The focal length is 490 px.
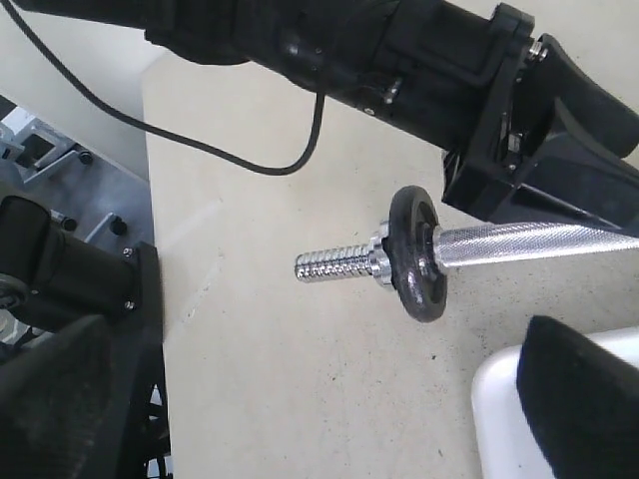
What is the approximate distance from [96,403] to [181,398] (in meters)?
0.40

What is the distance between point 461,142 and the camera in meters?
0.21

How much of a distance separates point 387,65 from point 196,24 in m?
0.08

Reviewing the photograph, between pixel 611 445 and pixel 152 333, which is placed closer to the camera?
pixel 611 445

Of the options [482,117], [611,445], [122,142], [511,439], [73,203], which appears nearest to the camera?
[611,445]

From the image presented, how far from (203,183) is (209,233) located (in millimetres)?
78

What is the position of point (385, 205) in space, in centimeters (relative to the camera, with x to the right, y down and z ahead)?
(5.9, -1.2, 42.9)

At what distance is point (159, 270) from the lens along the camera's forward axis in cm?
55.2

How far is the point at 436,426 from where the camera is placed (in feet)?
1.06

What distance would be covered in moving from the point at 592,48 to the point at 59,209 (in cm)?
222.7

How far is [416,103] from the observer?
0.21 metres

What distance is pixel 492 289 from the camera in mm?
345

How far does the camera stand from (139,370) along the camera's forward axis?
0.11 m

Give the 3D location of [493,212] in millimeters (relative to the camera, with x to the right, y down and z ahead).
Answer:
(74, -3, 208)

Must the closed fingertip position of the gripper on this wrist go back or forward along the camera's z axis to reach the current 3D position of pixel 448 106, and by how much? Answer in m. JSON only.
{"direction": "forward", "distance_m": 0.090}

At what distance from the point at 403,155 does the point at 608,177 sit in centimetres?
25.9

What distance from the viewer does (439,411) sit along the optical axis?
1.073ft

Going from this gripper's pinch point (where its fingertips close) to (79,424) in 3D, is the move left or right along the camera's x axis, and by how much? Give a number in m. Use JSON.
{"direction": "left", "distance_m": 0.040}

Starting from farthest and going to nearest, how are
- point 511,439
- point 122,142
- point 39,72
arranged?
point 122,142 > point 39,72 > point 511,439

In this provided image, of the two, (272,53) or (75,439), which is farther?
(272,53)

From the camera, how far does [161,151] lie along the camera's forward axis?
676 mm

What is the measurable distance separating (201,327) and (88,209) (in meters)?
1.76

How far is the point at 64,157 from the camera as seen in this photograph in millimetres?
2168

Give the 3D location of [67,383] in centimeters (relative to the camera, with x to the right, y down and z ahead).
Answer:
(-4.2, 2.8, 8.4)

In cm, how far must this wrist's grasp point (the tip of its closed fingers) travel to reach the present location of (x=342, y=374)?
27.1

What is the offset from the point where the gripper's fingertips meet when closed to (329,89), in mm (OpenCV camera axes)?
(6, -89, 99)

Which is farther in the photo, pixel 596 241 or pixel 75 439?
pixel 596 241
